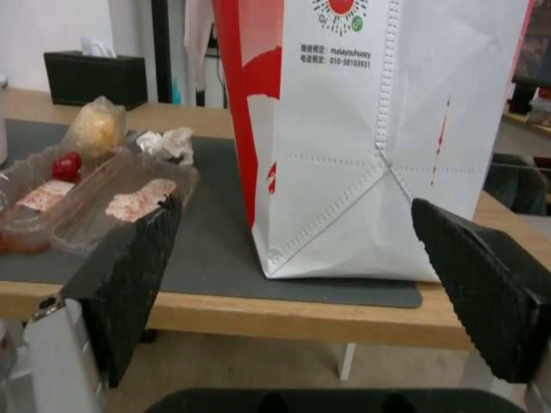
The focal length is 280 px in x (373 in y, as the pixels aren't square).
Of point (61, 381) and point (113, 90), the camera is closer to point (61, 381).
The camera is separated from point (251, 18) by 23.2 cm.
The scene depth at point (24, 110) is 64.7 cm.
